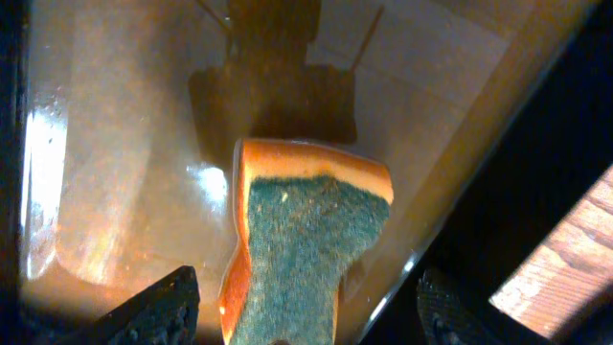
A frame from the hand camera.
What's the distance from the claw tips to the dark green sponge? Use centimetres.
2.1
